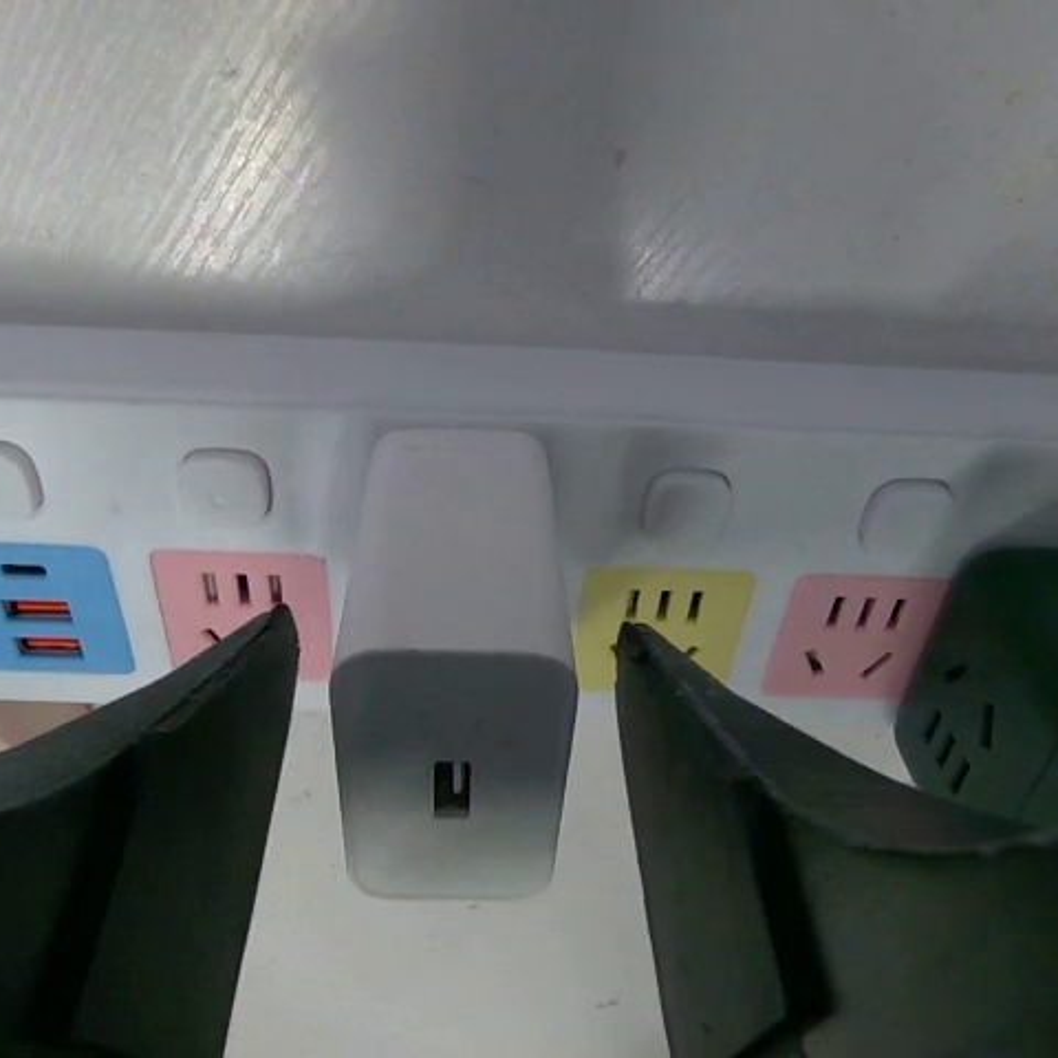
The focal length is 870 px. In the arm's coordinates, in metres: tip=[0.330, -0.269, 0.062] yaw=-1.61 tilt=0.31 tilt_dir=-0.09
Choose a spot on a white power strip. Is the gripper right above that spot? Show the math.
White power strip: pixel (177, 452)
Where the gripper would land: (456, 637)
Offset right in the image ≈ -0.048 m
Offset up in the image ≈ 0.027 m
Image right, in the arm's axes = (cos(yaw), sin(yaw)) = (cos(-1.61), sin(-1.61)) = (-0.039, -0.999)
Image up, in the arm's axes = (-sin(yaw), cos(yaw)) = (0.999, -0.039)
Move = offset right × image right + offset up × image up = -0.048 × (-0.039, -0.999) + 0.027 × (0.999, -0.039) = (0.029, 0.047) m
New position = tip + move = (0.330, -0.269) + (0.029, 0.047) = (0.359, -0.222) m
Distance to move = √(0.029² + 0.047²) = 0.055 m
Lined up (within 0.02 m)? 0.055 ≥ 0.02, so no
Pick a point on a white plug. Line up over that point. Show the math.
White plug: pixel (452, 673)
Where the gripper would land: (456, 637)
Offset right in the image ≈ 0.001 m
Offset up in the image ≈ 0.024 m, ignoring height (the point only appears below the landing spot because of the viewpoint)
Image right, in the arm's axes = (cos(yaw), sin(yaw)) = (cos(-1.61), sin(-1.61)) = (-0.039, -0.999)
Image up, in the arm's axes = (-sin(yaw), cos(yaw)) = (0.999, -0.039)
Move = offset right × image right + offset up × image up = 0.001 × (-0.039, -0.999) + 0.024 × (0.999, -0.039) = (0.024, -0.002) m
New position = tip + move = (0.330, -0.269) + (0.024, -0.002) = (0.354, -0.271) m
Distance to move = √(0.024² + (-0.002)²) = 0.024 m
Lined up before moving (within 0.02 m)? 0.024 ≥ 0.02, so no
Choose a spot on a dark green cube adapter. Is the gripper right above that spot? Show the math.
Dark green cube adapter: pixel (1050, 706)
Where the gripper would land: (456, 637)
Offset right in the image ≈ 0.096 m
Offset up in the image ≈ -0.001 m
Image right, in the arm's axes = (cos(yaw), sin(yaw)) = (cos(-1.61), sin(-1.61)) = (-0.039, -0.999)
Image up, in the arm's axes = (-sin(yaw), cos(yaw)) = (0.999, -0.039)
Move = offset right × image right + offset up × image up = 0.096 × (-0.039, -0.999) + (-0.001) × (0.999, -0.039) = (-0.005, -0.096) m
New position = tip + move = (0.330, -0.269) + (-0.005, -0.096) = (0.325, -0.365) m
Distance to move = √((-0.005)² + (-0.096)²) = 0.096 m
Lined up (within 0.02 m)? 0.096 ≥ 0.02, so no
